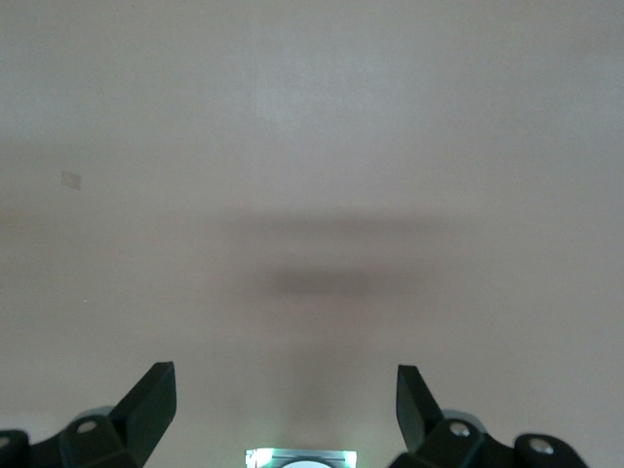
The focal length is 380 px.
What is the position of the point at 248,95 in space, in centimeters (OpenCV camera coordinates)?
(-9.3, -19.8, 52.9)

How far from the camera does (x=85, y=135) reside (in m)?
0.547

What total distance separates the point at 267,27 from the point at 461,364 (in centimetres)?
59.1

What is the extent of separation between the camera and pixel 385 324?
604 millimetres

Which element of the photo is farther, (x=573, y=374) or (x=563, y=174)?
(x=573, y=374)

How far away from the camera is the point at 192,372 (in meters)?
0.632

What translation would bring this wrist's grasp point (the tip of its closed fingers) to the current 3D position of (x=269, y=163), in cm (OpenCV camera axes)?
(-5.5, -16.5, 38.7)

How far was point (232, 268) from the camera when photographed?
589 mm

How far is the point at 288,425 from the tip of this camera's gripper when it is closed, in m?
0.560

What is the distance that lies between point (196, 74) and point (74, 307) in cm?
42.0

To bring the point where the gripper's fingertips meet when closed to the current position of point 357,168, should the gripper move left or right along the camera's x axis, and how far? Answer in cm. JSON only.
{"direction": "right", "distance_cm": 7.3}

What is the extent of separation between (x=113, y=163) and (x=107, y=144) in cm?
2.7

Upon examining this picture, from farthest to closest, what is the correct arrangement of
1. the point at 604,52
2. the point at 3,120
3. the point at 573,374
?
1. the point at 573,374
2. the point at 3,120
3. the point at 604,52

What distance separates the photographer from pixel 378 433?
0.652 meters

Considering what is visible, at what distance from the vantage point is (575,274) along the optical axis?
0.578m

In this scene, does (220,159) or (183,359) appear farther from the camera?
(183,359)

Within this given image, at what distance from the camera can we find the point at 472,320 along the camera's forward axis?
23.60 inches

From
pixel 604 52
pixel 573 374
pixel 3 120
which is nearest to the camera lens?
pixel 604 52

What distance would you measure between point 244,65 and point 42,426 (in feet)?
2.319

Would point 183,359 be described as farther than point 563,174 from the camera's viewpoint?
Yes

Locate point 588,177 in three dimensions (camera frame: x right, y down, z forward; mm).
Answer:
(399, -84, 545)

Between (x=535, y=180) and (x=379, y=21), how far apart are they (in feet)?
1.040

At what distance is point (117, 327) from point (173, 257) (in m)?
0.158

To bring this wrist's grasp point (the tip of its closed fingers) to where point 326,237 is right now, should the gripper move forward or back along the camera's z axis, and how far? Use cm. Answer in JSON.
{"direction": "forward", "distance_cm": 41.0}

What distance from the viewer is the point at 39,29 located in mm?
515

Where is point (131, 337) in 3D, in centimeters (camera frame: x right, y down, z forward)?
(-30.3, 16.9, 62.0)

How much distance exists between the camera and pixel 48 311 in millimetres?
612
